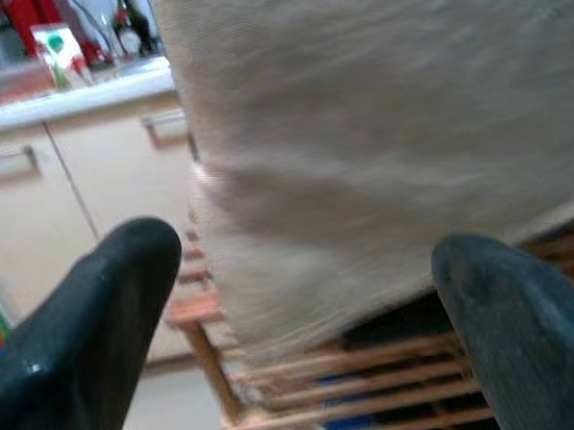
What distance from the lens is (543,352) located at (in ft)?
0.221

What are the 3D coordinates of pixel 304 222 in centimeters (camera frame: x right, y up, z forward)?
(1.3, -0.5, 30.3)

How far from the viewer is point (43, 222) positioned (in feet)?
2.963

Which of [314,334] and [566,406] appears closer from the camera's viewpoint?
[566,406]

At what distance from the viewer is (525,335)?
0.234 feet

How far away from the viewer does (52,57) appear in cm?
82.1

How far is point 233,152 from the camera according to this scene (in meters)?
0.275

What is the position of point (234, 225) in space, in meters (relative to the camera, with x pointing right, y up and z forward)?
(-0.038, -0.008, 0.305)

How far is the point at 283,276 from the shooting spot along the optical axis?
31.8cm

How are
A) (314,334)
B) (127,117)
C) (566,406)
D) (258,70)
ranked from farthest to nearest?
(127,117)
(314,334)
(258,70)
(566,406)

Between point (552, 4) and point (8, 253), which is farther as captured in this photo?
point (8, 253)

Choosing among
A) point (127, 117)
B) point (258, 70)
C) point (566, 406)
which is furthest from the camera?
point (127, 117)

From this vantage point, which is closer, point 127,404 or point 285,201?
point 127,404

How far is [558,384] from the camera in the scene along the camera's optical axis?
0.064 m

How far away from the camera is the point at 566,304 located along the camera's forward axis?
67 mm

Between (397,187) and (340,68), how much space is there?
9.6cm

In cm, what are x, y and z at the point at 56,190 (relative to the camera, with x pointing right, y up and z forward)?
(-49.1, 5.3, 87.8)

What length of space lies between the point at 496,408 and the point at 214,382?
1.481 feet

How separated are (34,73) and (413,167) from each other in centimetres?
85.1

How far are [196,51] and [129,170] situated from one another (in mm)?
685

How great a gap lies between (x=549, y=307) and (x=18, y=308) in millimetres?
1172

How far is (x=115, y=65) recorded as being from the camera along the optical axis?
861 millimetres

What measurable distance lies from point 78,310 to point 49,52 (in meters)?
0.944
